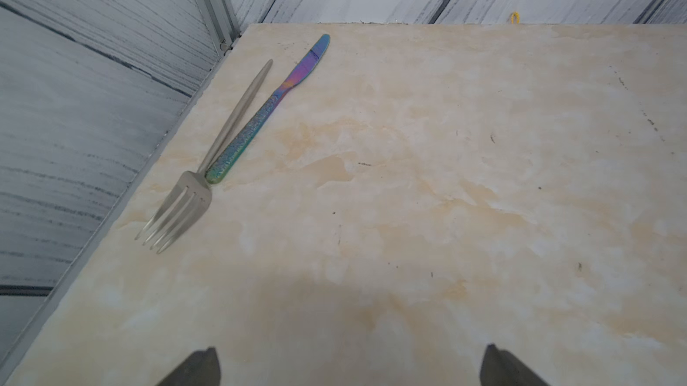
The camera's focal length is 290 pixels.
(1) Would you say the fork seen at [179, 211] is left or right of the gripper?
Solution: left
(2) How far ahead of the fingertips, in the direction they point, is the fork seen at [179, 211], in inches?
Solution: 4.3
